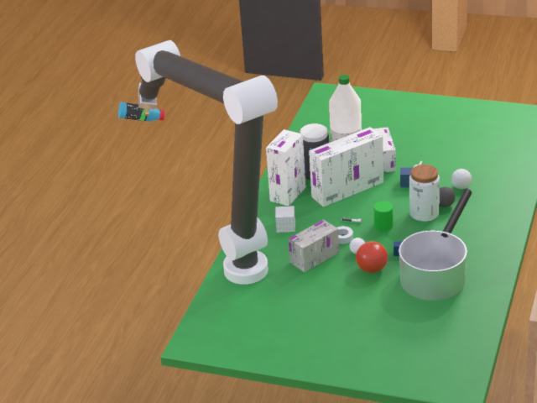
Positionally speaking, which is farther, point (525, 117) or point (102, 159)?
point (102, 159)

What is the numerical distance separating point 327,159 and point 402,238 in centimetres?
29.7

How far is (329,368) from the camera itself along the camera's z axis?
3204 mm

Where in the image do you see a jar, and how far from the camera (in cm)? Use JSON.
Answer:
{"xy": [424, 193], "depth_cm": 360.3}

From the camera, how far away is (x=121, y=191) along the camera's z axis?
5389 mm

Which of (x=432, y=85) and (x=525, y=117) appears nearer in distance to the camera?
(x=525, y=117)

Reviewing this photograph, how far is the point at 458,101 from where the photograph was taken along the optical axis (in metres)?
4.17

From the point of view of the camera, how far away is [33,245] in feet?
16.80

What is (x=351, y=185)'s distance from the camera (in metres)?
3.77

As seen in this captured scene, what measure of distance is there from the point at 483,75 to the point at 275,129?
98.9 cm

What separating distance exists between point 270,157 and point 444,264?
571 millimetres

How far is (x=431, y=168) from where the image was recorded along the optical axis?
362.0 cm

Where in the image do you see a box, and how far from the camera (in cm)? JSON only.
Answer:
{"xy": [314, 245], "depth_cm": 349.2}

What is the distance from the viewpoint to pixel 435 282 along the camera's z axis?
10.996ft

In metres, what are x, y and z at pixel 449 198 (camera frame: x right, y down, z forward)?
(0.494, -0.008, 3.677)

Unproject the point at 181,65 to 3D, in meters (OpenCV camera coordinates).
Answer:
(-0.221, -0.344, 3.424)

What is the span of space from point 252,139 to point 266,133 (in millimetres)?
2501

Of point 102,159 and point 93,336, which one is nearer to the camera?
point 93,336

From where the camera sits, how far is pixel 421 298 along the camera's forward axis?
3.39 metres
